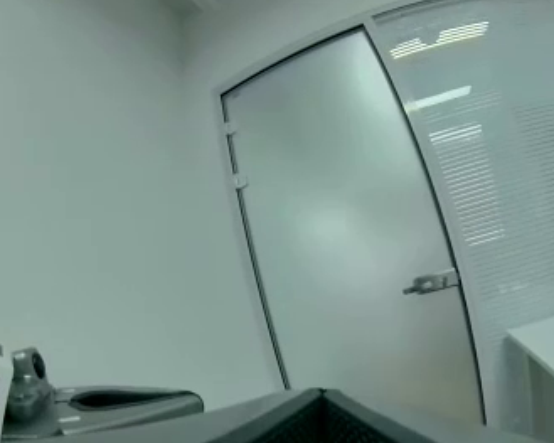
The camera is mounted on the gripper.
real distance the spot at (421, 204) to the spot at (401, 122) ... 36.9 cm
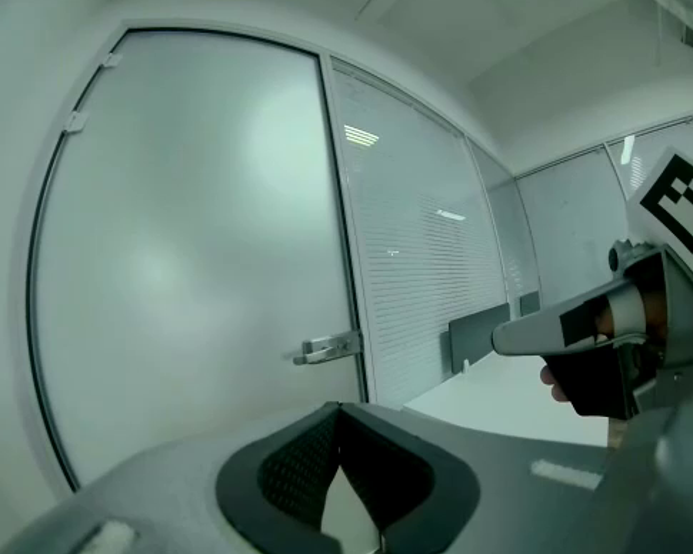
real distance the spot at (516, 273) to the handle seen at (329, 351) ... 168.0 cm
